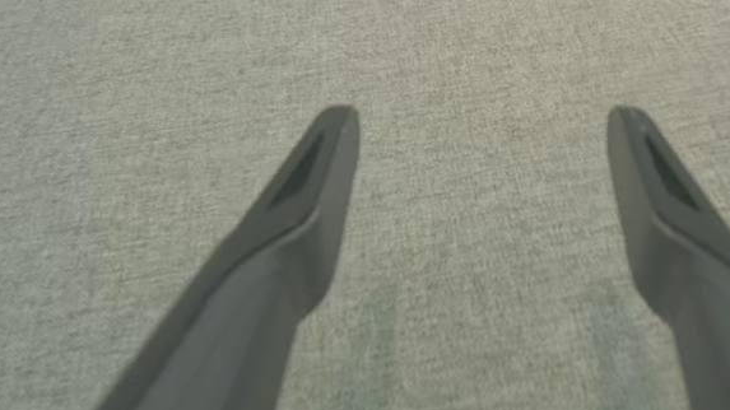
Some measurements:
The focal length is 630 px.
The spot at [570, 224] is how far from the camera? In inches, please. Approximately 5.5 inches.
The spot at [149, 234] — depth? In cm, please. The camera is 16.1 centimetres from the spot at [149, 234].
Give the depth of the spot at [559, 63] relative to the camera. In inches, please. 6.6 inches or so.
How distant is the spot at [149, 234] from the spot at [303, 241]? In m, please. 0.089 metres
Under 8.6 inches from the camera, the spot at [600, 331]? Yep.
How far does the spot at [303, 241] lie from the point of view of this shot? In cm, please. Depth: 8.3 centimetres.
